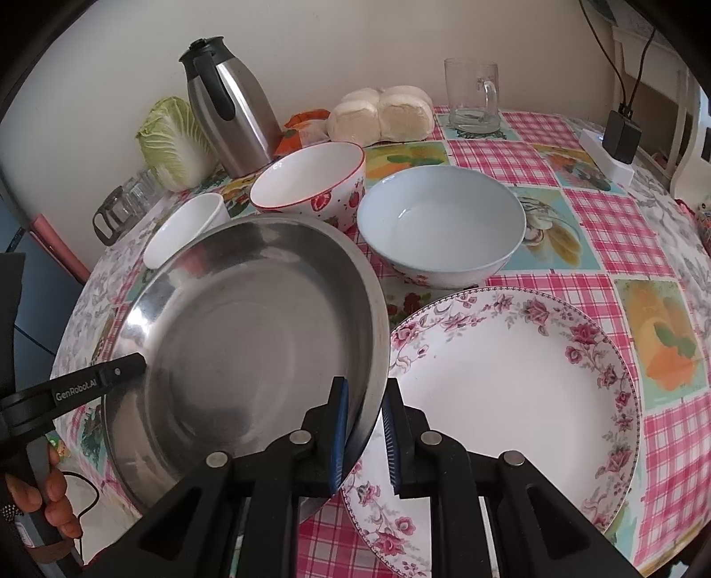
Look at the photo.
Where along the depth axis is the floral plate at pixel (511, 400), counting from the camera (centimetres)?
approximately 14.1 cm
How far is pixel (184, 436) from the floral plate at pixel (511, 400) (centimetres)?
approximately 21.8 cm
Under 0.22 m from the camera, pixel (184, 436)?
yes
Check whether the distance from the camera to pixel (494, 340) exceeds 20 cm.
no
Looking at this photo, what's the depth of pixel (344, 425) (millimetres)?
approximately 90 mm
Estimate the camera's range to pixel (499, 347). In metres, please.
approximately 0.157 m
